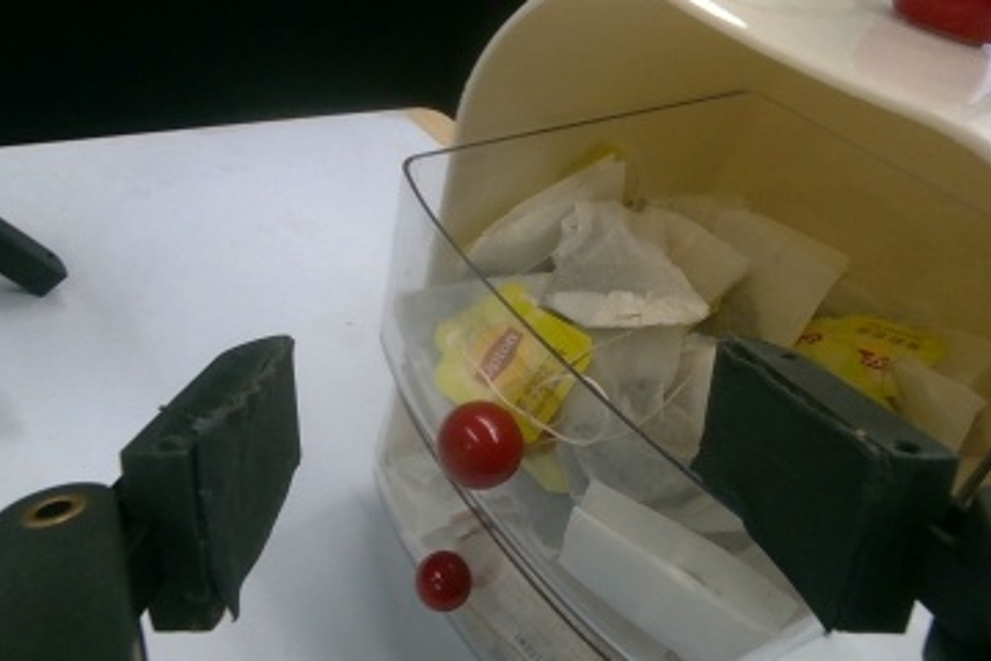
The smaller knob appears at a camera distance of 18 centimeters.
